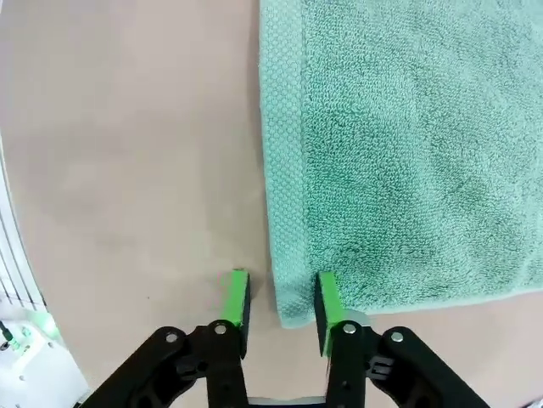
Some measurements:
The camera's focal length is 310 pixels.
Operator: Is the distance from the camera to the towel at [399, 144] smaller than the distance from the camera to pixel [135, 252]?
Robot: yes
Operator: Does pixel [34, 107] fall at a range of less than 60 millimeters from the camera?
Robot: no
Operator: Pixel [478, 190] is how far from the camera?
Robot: about 135 millimeters
Operator: How far into the scene is pixel [153, 281], counting from the camera?
Robot: about 154 millimeters
Operator: i need the depth for pixel [402, 347]
Robot: about 89 millimeters
